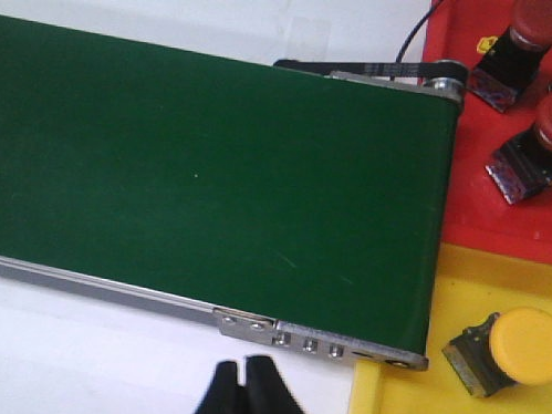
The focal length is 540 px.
To push the red tray at 549,229 off the farther of the photo's left and right edges, which side of it do I poke, right or left?

right

If a wipe transition reveals the image starting from the left edge, is the gripper revealed after or before the yellow button at 529,343?

before

